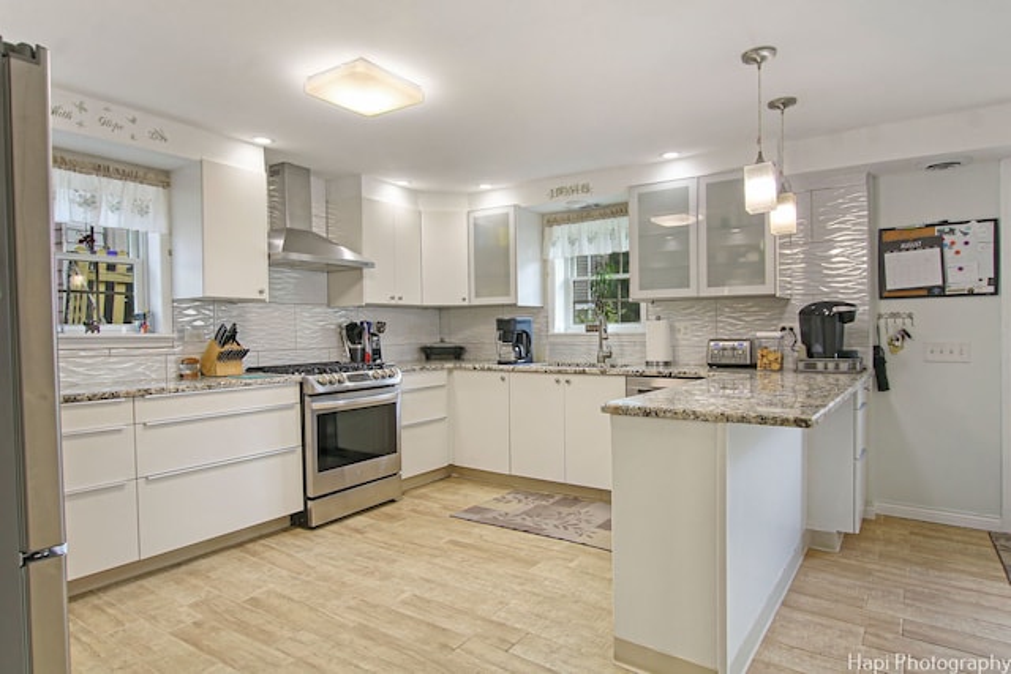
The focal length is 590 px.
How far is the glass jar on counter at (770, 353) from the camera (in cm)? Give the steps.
Edges: (771, 330), (771, 371)
True size ≈ 24.4 cm
Size in pixels = 371 − 330 = 41 px
Depth = focal length × true size ÷ size in pixels = 590 × 24.4 ÷ 41 = 351.1 cm
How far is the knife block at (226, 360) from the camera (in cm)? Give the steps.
Edges: (201, 356), (245, 356)
True size ≈ 26.2 cm
Size in pixels = 245 − 201 = 44 px
Depth = focal length × true size ÷ size in pixels = 590 × 26.2 ÷ 44 = 351.3 cm
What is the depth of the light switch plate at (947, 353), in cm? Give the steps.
Edges: (923, 352), (970, 352)
True size ≈ 26.9 cm
Size in pixels = 970 − 923 = 47 px
Depth = focal length × true size ÷ size in pixels = 590 × 26.9 ÷ 47 = 337.7 cm
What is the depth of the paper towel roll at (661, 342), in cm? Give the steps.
Edges: (658, 319), (659, 365)
True size ≈ 31.9 cm
Size in pixels = √((659 − 658)² + (365 − 319)²) = 46 px
Depth = focal length × true size ÷ size in pixels = 590 × 31.9 ÷ 46 = 409.2 cm
